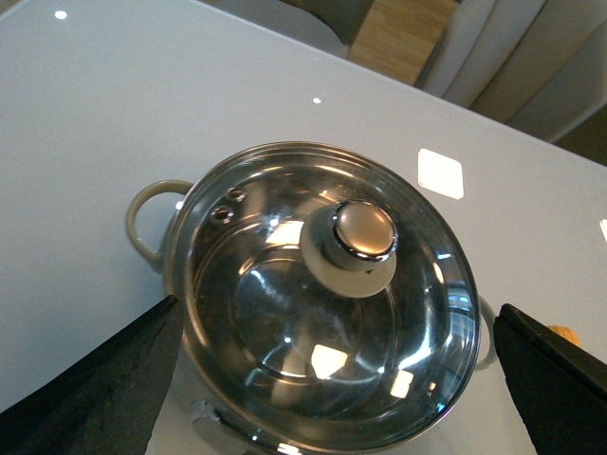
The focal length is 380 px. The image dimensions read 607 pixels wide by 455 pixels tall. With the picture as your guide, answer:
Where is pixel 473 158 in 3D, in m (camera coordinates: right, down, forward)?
(0.287, -0.124, 0.632)

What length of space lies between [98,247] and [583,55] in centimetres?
111.6

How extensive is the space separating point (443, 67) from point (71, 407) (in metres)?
1.097

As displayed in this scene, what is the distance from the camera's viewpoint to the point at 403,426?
0.252 m

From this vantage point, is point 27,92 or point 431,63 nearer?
point 27,92

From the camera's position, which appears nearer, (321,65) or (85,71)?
(85,71)

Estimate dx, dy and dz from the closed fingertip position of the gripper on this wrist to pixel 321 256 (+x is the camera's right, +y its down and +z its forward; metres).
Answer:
(0.003, -0.006, 0.140)

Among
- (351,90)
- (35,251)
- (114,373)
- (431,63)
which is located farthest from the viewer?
(431,63)

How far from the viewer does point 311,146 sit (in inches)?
12.69

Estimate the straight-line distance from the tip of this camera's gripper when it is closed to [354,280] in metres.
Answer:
0.143

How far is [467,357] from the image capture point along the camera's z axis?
11.32 inches

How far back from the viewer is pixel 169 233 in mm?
266

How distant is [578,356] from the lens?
7.9 centimetres

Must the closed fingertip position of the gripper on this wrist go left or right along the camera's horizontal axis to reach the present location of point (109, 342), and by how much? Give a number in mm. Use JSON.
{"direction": "left", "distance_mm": 50}

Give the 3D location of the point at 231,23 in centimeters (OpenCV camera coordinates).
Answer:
(-12.2, -36.0, 64.7)

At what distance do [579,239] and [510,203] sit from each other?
12.5 cm

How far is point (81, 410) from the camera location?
63mm

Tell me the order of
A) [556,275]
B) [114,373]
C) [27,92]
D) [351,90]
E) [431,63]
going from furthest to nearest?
1. [431,63]
2. [351,90]
3. [556,275]
4. [27,92]
5. [114,373]

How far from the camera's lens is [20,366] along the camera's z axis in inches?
11.99

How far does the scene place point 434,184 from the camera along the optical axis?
56.8 centimetres

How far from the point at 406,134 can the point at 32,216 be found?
1.709 ft

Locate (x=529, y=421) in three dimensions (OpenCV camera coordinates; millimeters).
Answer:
(53, 44, 87)

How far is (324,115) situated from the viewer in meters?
0.583

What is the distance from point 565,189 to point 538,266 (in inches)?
8.76

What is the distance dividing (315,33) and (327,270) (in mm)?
1172

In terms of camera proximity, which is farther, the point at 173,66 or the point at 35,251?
the point at 173,66

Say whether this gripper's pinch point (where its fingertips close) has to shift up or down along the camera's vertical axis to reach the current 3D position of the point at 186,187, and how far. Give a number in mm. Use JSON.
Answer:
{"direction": "up", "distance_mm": 57}
